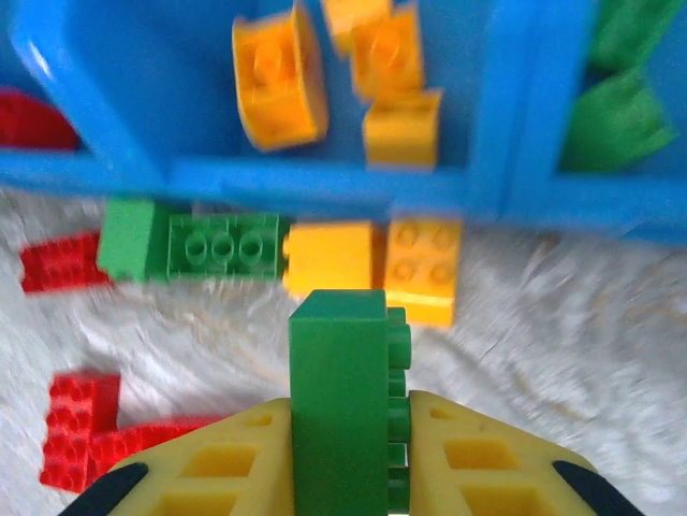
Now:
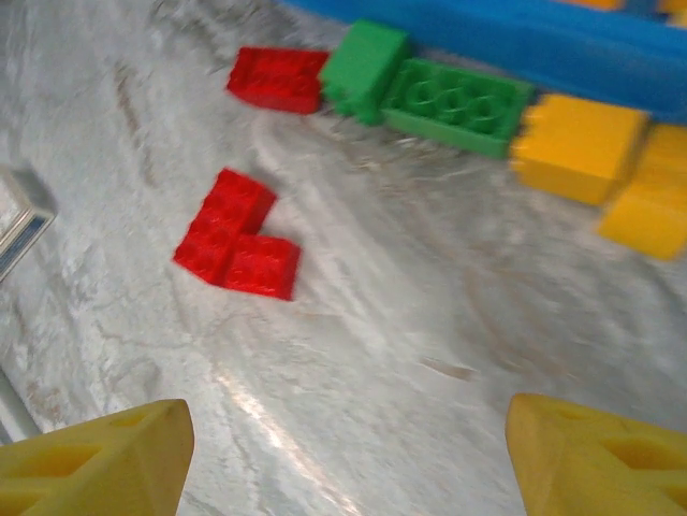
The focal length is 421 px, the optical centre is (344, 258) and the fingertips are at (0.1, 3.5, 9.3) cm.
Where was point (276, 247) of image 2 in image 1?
[128, 439]
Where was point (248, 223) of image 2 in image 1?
[98, 420]
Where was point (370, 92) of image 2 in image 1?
[147, 268]
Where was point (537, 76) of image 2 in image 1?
[281, 207]
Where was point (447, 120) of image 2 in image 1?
[226, 267]
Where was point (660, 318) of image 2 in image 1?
[463, 379]
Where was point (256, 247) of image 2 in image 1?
[111, 446]
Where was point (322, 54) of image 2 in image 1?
[95, 236]
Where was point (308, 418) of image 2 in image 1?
out of view
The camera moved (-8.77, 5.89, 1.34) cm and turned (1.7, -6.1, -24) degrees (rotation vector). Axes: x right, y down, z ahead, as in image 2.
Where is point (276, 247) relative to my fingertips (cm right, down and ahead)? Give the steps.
Same point in image 1: (128, 439)
Lens distortion: small
Corrected for the turn = (128, 439) rotated by (-1.7, 6.1, 24) degrees = (125, 353)
Shift in x = 125 - 276 = -151 px
Pixels from centre = 125 - 344 = -219 px
Depth = (focal length · move right - pixels from centre · move ahead) / shift = (421 · (-8.77) - (-219) · 1.34) / (-151) = (-3692.17 - (-293.46)) / (-151) = -3398.71 / (-151) = 22.5 cm
Right of the camera = (x - centre x) · depth / focal length = (276 - 344) · 22.5 / 421 = -3.6 cm
Down from the camera = (y - centre y) · depth / focal length = (247 - 258) · 22.5 / 421 = -0.6 cm
Offset = (right, down, depth) - fingertips = (-3.6, -0.6, 22.5) - (0.1, 3.5, 9.3) = (-3.7, -4.1, 13.2) cm
Would the fingertips close on that exact spot? no
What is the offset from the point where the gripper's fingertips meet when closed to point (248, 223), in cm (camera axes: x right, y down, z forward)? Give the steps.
Same point in image 1: (98, 420)
Lens distortion: small
Corrected for the turn = (98, 420) rotated by (-1.7, 6.1, 24) degrees = (108, 324)
Shift in x = 108 - 248 = -140 px
Pixels from centre = 108 - 344 = -236 px
Depth = (focal length · move right - pixels from centre · move ahead) / shift = (421 · (-8.77) - (-236) · 1.34) / (-140) = (-3692.17 - (-316.24)) / (-140) = -3375.93 / (-140) = 24.1 cm
Right of the camera = (x - centre x) · depth / focal length = (248 - 344) · 24.1 / 421 = -5.5 cm
Down from the camera = (y - centre y) · depth / focal length = (223 - 258) · 24.1 / 421 = -2.0 cm
Offset = (right, down, depth) - fingertips = (-5.5, -2.0, 24.1) - (0.1, 3.5, 9.3) = (-5.6, -5.5, 14.8) cm
Would the fingertips close on that exact spot? no
